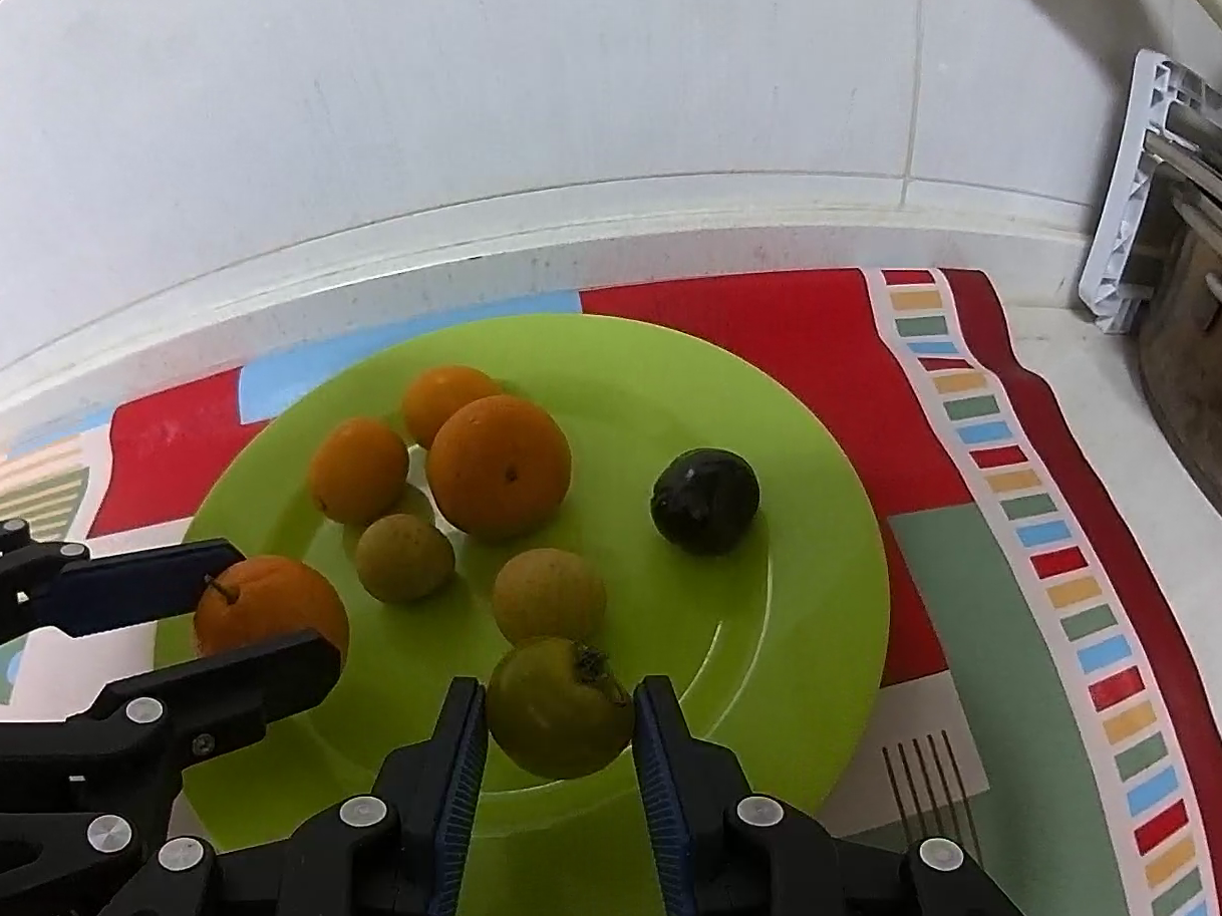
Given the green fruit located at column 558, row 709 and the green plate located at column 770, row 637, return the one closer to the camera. green fruit
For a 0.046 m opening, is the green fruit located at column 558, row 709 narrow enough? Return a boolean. True
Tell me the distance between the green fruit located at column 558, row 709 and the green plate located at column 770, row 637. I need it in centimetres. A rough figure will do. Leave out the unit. 7
